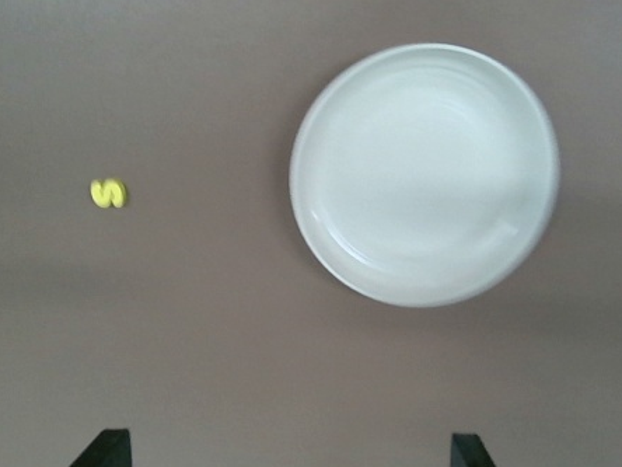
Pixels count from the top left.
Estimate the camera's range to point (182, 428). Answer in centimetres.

About 50.4 centimetres

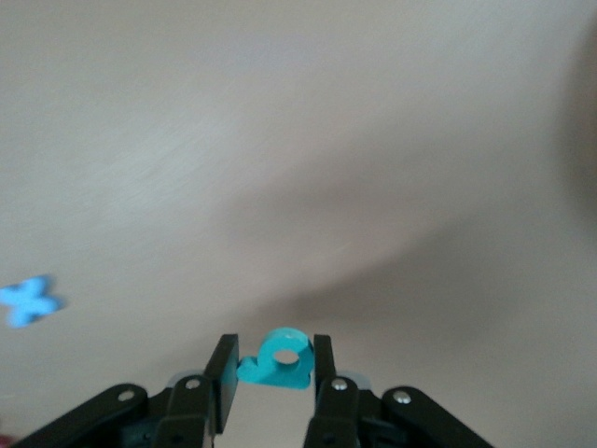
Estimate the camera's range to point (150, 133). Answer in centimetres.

About 19.6 centimetres

